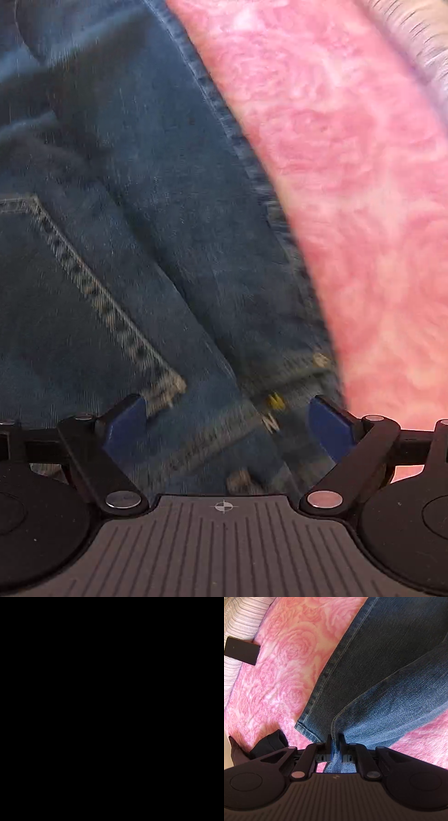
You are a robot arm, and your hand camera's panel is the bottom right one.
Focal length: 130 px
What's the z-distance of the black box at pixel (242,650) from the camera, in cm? The depth is 33.2 centimeters.
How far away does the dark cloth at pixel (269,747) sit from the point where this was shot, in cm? I'd say 33.5 centimeters.
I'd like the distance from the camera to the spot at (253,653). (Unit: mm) It's 346 millimeters away.
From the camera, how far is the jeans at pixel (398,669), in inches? That's 7.0 inches.
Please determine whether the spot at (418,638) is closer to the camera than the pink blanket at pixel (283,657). yep
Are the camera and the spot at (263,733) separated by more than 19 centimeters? yep
